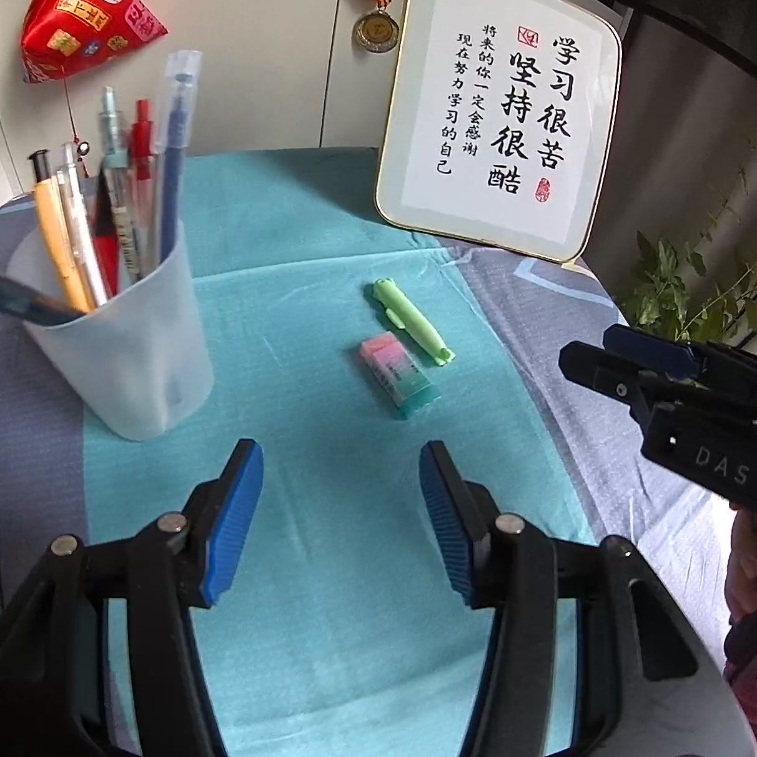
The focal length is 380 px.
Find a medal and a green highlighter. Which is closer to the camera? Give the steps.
Medal: at (376, 34), depth ≈ 39.9 cm
Green highlighter: at (405, 315), depth ≈ 22.4 cm
Comparison: 22.4 < 39.9
Closer to the camera: green highlighter
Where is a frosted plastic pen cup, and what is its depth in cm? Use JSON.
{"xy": [133, 358], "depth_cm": 12.4}
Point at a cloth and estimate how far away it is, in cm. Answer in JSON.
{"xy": [328, 651], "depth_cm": 12.6}
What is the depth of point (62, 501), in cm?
14.0
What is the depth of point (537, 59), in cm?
20.8
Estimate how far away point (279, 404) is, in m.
0.192
